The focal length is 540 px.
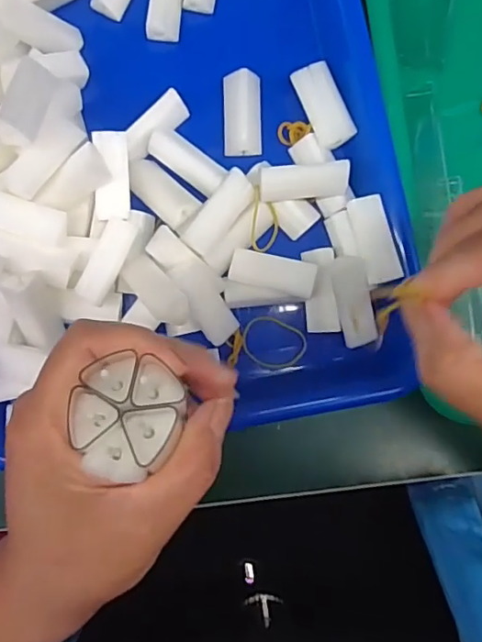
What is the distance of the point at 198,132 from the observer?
0.987 feet

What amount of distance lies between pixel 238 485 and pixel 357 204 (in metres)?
0.168

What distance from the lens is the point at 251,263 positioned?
28.9cm

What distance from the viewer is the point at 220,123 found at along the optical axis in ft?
0.995

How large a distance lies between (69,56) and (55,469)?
0.222 meters

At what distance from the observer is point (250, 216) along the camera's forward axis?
0.933 feet

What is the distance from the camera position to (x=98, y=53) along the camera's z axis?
0.994 ft

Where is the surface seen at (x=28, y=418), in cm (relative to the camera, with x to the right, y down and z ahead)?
(-7.3, 3.4, 18.1)

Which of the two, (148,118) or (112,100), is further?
(112,100)

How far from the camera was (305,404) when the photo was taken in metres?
0.301

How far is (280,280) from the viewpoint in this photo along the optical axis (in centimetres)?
28.6

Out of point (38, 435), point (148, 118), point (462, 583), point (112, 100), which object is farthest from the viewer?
point (112, 100)

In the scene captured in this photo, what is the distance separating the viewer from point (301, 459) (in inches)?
12.71

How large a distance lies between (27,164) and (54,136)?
0.068 ft

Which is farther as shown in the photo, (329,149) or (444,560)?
(329,149)

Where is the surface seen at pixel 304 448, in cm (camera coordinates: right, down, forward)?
(3.6, 7.3, 32.4)

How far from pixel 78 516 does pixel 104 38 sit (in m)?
0.262

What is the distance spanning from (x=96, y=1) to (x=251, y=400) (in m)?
0.242

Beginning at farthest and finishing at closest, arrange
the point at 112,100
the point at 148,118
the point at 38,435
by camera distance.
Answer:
1. the point at 112,100
2. the point at 148,118
3. the point at 38,435

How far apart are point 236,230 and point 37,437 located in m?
0.153

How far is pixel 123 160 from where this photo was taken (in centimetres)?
27.1

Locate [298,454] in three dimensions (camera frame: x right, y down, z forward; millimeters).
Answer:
(32, 77, 323)

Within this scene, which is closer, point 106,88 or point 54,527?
point 54,527
